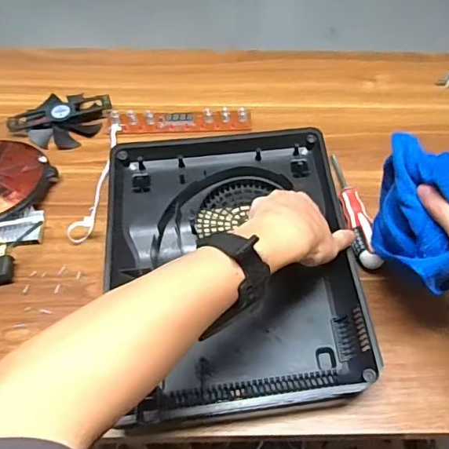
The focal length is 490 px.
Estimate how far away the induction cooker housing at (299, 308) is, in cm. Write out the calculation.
Edge pixels: (243, 133), (243, 417)
True span across the line of sight: about 33.2 cm
Span in the image = 417 - 133 = 284 px
Distance = focal length * true span / span in the image = 490 * 33.2 / 284 = 57.3 cm
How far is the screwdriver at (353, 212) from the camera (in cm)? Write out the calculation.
Edge pixels: (334, 154), (367, 270)
True span across the line of sight: about 15.1 cm
Span in the image = sqrt((367 - 334)^2 + (270 - 154)^2) = 121 px
Distance = focal length * true span / span in the image = 490 * 15.1 / 121 = 61.1 cm
